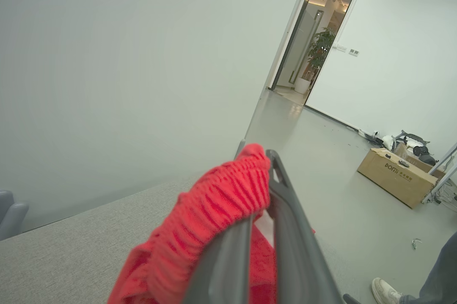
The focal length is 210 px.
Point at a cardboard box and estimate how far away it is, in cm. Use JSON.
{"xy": [395, 175], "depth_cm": 181.3}
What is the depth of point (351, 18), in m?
3.428
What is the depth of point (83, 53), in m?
0.456
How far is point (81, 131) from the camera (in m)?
0.535
